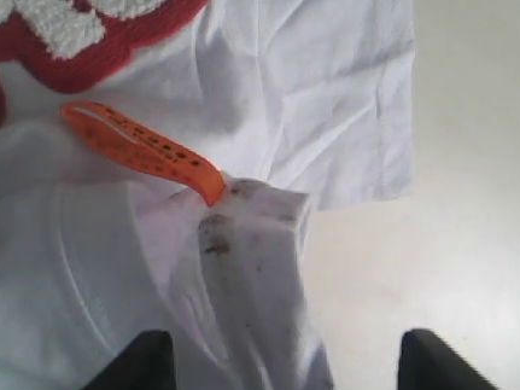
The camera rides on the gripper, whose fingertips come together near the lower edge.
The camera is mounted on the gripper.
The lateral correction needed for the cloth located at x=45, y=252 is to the left.
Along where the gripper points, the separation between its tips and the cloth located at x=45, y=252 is 1.5 inches.
